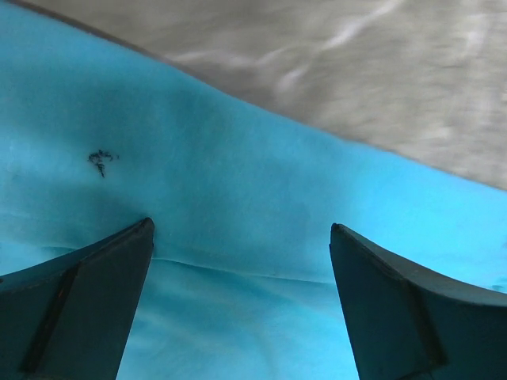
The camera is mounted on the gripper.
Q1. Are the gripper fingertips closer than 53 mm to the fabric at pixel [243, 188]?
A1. Yes.

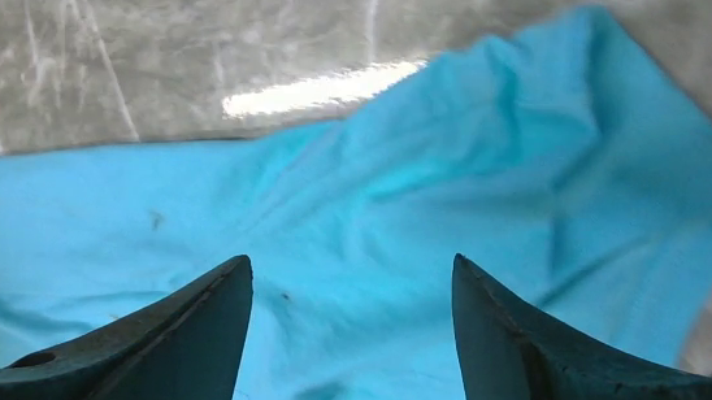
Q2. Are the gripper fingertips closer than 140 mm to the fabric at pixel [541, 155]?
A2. Yes.

